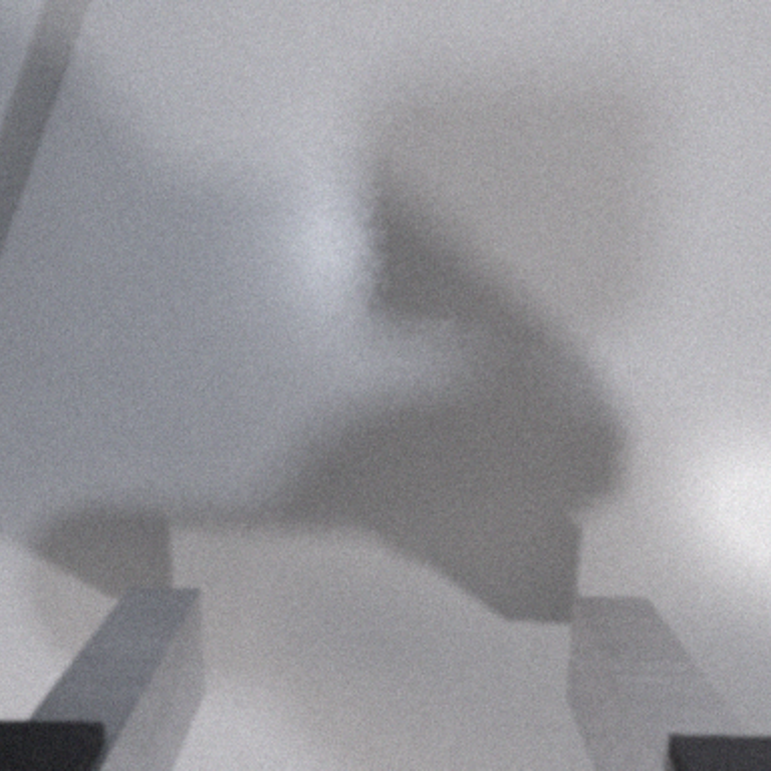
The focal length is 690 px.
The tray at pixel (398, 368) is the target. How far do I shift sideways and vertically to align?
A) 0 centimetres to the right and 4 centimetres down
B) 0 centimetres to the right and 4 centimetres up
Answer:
B
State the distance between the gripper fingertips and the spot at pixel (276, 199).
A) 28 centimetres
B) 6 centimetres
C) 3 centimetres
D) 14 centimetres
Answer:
B
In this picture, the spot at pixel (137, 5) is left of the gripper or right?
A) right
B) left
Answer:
B
